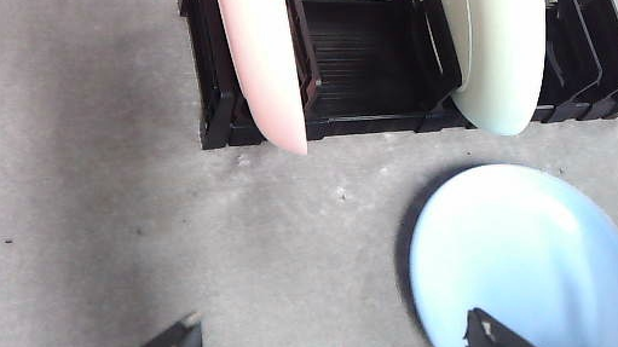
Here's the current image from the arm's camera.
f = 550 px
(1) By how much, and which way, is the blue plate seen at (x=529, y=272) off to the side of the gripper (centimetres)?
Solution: My estimate is 15.8 centimetres to the right.
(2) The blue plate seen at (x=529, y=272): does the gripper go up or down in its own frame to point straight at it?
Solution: To aim directly at the blue plate seen at (x=529, y=272), the end effector must shift, in its own frame, down.
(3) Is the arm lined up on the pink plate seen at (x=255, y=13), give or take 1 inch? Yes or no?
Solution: No
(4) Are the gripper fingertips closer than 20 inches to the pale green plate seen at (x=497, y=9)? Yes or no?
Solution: Yes
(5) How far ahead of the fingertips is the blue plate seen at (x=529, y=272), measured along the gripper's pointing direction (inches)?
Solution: The blue plate seen at (x=529, y=272) is 11.7 inches ahead.
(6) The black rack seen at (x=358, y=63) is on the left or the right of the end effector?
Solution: Right, judging by the image.
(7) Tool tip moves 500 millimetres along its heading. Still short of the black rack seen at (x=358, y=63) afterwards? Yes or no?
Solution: No
